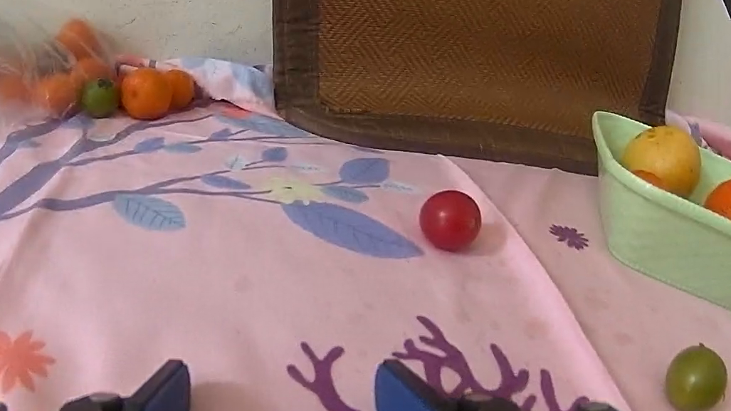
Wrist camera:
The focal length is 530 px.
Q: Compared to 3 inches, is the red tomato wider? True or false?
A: false
